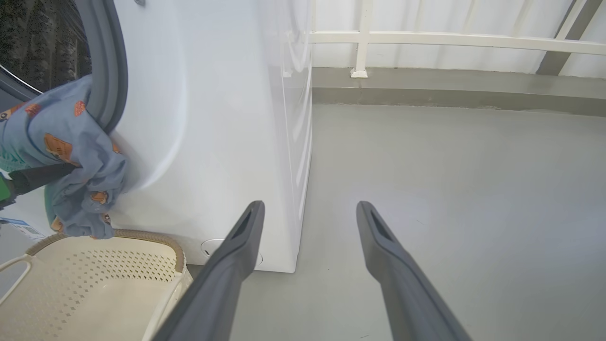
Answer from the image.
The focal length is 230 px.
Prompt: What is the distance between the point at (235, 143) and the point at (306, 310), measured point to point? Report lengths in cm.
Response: Roughly 32.1 centimetres

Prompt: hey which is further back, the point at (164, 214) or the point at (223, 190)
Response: The point at (164, 214)

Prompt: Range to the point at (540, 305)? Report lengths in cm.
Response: Roughly 36.3 centimetres

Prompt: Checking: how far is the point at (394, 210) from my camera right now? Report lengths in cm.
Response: Roughly 52.7 centimetres

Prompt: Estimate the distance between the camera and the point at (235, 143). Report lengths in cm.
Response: Roughly 22.4 centimetres

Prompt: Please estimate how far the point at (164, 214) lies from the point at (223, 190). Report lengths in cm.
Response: Roughly 11.9 centimetres

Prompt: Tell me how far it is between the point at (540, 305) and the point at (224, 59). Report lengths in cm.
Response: Roughly 58.5 centimetres

